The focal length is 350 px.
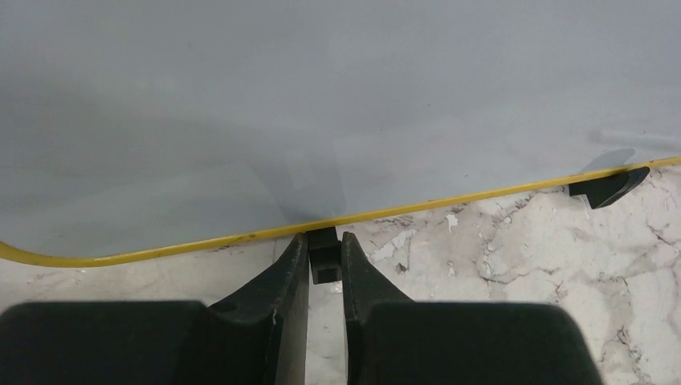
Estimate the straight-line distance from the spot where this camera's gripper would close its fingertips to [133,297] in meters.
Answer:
0.087

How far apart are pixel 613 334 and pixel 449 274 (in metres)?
0.128

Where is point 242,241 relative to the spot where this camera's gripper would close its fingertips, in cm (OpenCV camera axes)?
(-3.8, 0.2, 0.8)

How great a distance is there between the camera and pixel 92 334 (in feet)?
0.107

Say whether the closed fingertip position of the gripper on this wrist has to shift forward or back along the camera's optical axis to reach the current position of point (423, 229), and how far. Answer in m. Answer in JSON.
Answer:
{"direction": "forward", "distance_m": 0.033}

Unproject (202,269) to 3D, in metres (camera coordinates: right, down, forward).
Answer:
(-0.063, 0.033, 0.155)

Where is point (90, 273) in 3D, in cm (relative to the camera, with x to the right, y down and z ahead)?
(-10.6, 3.2, 14.4)

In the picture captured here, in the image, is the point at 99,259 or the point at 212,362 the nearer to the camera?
the point at 212,362

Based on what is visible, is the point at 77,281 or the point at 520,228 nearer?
the point at 77,281

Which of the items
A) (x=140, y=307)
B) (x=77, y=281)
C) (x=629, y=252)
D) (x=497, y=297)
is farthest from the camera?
(x=629, y=252)

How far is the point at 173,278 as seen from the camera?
0.501 feet

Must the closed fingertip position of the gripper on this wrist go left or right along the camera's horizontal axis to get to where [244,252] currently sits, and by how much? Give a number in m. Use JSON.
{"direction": "left", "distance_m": 0.038}

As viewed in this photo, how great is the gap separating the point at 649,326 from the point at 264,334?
28.0 cm

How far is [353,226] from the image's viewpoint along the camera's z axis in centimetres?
17.3

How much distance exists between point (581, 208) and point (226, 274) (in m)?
0.204

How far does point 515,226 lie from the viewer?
0.644 feet

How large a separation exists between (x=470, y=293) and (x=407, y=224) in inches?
2.18

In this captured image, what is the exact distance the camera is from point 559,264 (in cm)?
20.5

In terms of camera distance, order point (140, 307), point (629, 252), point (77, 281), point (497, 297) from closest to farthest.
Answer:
1. point (140, 307)
2. point (77, 281)
3. point (497, 297)
4. point (629, 252)

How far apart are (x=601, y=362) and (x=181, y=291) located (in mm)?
252

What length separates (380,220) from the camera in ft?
0.573

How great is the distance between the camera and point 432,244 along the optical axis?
7.23 inches

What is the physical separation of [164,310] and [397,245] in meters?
0.152

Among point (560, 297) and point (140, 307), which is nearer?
point (140, 307)

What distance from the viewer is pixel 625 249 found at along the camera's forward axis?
0.218 metres

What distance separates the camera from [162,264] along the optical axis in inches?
5.94

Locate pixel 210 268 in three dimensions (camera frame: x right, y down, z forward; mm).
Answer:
(-60, 32, 156)
